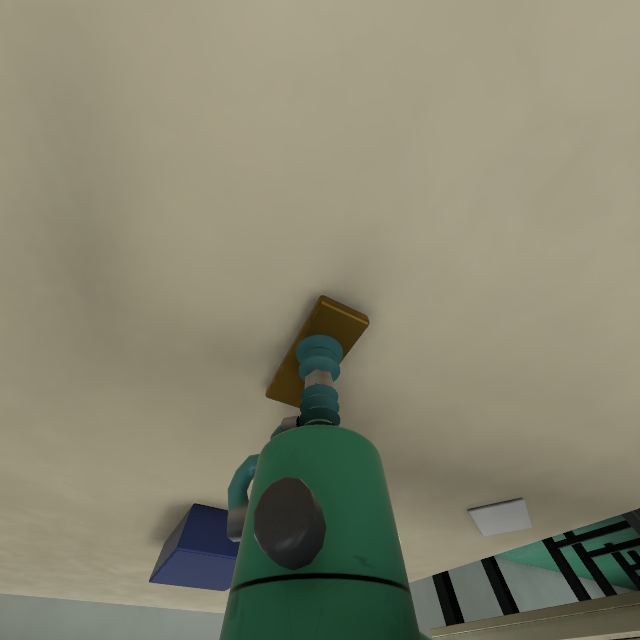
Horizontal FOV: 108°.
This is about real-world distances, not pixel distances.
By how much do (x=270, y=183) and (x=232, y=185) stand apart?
0.01 meters

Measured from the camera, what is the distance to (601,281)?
11.1 centimetres

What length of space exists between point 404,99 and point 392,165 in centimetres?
1.8

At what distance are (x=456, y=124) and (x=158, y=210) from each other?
11.5 cm

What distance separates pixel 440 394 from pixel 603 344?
3.57 inches

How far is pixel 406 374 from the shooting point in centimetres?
14.3

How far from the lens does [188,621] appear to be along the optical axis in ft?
4.43

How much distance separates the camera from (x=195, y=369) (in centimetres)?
13.9

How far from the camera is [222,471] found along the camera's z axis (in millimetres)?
203

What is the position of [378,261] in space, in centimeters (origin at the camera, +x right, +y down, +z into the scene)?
(2.6, -2.6, 10.6)

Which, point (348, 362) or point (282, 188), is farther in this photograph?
point (348, 362)

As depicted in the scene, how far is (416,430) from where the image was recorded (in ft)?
0.57

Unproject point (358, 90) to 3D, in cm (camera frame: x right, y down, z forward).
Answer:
(1.2, -7.4, 7.6)

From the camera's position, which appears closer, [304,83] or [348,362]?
[304,83]

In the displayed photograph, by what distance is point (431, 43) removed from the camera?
2.77 inches

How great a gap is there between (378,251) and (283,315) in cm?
5.5

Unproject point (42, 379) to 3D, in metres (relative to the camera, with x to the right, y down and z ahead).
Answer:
(-0.170, 0.036, 0.143)

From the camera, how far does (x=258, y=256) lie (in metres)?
0.10

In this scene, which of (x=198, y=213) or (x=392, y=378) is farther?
(x=392, y=378)

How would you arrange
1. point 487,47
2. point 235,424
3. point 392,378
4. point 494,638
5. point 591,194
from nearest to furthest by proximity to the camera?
point 487,47, point 591,194, point 392,378, point 235,424, point 494,638

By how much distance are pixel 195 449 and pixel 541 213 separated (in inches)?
10.03

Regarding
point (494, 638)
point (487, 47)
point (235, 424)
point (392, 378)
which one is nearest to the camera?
point (487, 47)

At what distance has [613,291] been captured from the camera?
0.11 m
